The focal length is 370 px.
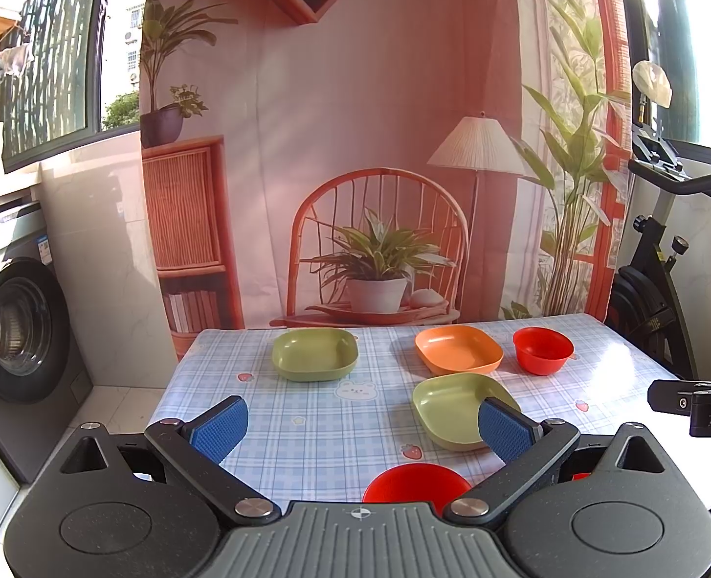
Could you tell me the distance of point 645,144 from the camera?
2.590 feet

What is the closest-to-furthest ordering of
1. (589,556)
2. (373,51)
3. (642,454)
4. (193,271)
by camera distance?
1. (589,556)
2. (642,454)
3. (373,51)
4. (193,271)

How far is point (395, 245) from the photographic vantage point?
83.0cm

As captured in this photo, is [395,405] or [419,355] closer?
[395,405]

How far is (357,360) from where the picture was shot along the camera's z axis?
59.9 cm

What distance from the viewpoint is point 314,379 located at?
579 mm

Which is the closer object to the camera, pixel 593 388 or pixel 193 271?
pixel 593 388

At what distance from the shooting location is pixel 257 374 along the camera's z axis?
612 millimetres

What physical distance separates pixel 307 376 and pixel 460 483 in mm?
310

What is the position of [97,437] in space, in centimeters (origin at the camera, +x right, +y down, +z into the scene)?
(-7.0, 3.9, 7.5)

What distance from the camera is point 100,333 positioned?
4.043ft

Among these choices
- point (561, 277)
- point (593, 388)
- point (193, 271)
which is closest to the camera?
point (593, 388)

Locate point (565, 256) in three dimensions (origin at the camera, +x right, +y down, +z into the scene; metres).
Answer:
(0.566, -0.097, 0.874)

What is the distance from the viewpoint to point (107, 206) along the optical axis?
1.060 metres

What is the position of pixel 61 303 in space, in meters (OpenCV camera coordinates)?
(-1.107, 0.031, 1.050)

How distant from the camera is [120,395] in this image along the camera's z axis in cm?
128.5

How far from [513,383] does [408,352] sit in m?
0.208

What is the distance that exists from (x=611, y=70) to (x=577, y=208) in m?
0.428

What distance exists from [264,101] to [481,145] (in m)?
0.481

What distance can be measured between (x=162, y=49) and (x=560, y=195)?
1.015 metres

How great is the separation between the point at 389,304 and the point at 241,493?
0.826m

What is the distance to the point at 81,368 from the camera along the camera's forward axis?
3.995 feet
